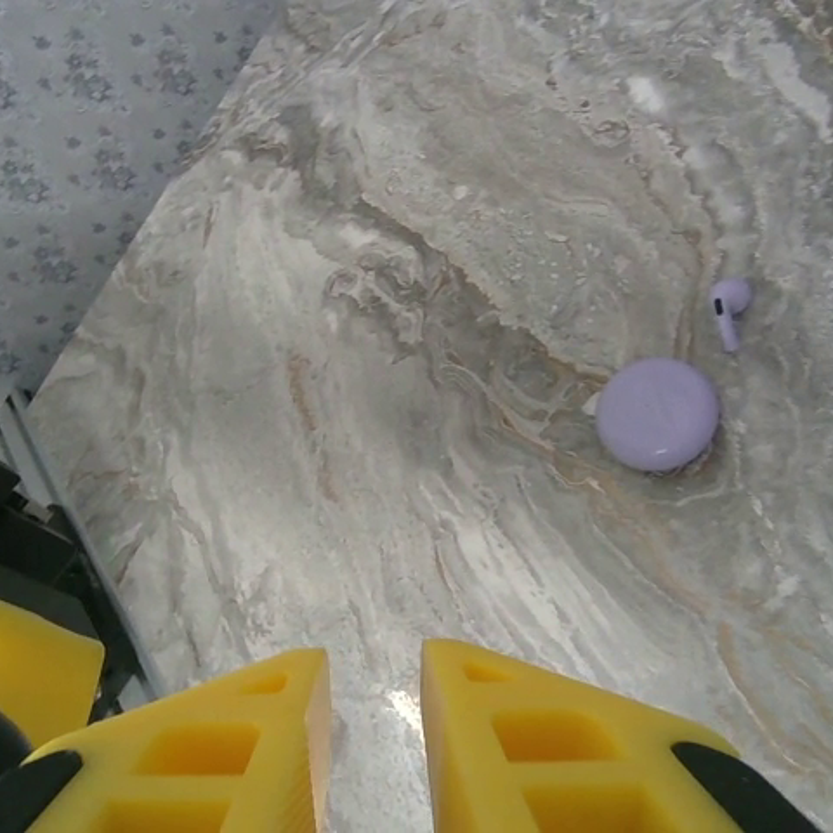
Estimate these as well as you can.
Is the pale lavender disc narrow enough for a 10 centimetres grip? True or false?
true
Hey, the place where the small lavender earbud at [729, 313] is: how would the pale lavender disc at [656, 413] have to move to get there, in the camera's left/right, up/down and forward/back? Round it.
right: 3 centimetres / up: 4 centimetres / forward: 0 centimetres
